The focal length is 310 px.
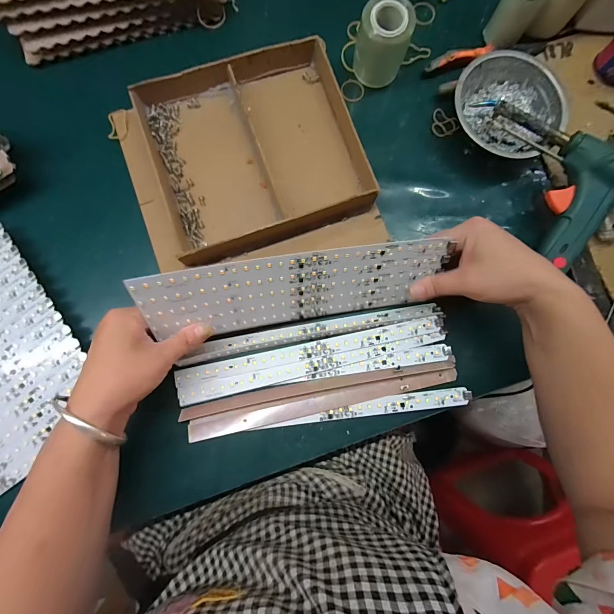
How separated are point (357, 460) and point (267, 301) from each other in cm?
27.4

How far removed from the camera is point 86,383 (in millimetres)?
243

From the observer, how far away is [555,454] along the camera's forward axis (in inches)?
11.99

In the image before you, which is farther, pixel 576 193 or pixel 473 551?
pixel 473 551

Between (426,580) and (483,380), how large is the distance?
203 mm

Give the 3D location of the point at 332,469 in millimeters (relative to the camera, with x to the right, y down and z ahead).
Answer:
(34, 219, 421)

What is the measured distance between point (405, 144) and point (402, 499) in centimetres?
45.3

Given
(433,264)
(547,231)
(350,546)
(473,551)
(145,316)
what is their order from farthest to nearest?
(473,551), (547,231), (433,264), (145,316), (350,546)

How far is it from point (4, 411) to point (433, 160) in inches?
21.14

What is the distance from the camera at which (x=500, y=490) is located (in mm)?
873

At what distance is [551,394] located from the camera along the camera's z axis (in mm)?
291

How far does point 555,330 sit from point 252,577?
0.321 metres

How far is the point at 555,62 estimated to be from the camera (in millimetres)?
394

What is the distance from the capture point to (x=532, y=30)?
1.251ft

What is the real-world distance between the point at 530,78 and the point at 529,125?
0.258ft

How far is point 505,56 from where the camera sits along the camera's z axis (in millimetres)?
355

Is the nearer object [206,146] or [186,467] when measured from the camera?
[186,467]

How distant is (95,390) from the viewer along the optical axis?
0.787ft

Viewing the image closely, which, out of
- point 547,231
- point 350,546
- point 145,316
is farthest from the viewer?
point 547,231

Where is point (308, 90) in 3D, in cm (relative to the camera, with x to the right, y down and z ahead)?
(0.2, -26.3, 38.1)

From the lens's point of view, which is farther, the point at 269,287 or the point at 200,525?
the point at 200,525

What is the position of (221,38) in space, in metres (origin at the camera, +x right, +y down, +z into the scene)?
(-0.110, -0.347, 0.406)

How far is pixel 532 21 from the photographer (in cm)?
36.9
